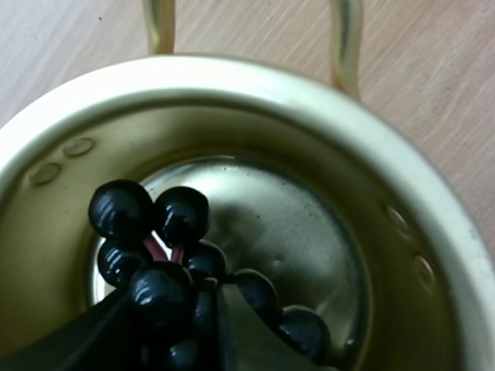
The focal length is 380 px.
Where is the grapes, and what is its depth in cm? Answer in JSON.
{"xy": [121, 209], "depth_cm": 11.6}
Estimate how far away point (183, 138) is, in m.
0.139
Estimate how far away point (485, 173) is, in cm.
14.8
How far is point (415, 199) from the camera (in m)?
0.084
